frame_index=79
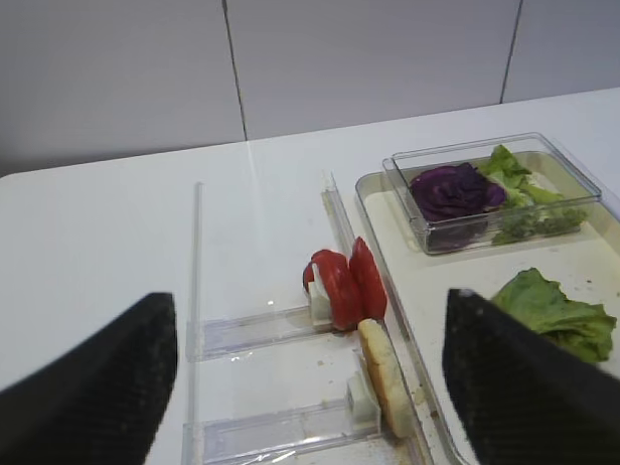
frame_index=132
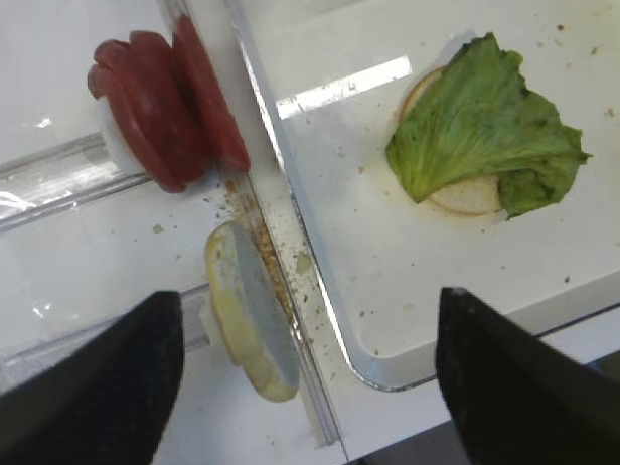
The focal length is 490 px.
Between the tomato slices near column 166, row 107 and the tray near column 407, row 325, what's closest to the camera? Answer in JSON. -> {"value": "tomato slices"}
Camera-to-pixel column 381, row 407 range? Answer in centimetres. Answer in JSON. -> {"value_cm": 31.2}
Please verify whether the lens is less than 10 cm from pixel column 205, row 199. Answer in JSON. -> {"value": false}
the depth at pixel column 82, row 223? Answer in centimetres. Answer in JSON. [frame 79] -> {"value_cm": 61.7}
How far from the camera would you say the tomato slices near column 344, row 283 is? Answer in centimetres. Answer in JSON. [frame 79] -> {"value_cm": 43.9}
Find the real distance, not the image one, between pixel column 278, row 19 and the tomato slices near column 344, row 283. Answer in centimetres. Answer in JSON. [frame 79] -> {"value_cm": 38.2}
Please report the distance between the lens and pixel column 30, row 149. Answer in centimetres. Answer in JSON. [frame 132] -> {"value_cm": 28.1}
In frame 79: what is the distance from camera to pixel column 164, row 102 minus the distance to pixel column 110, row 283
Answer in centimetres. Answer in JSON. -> {"value_cm": 15.0}
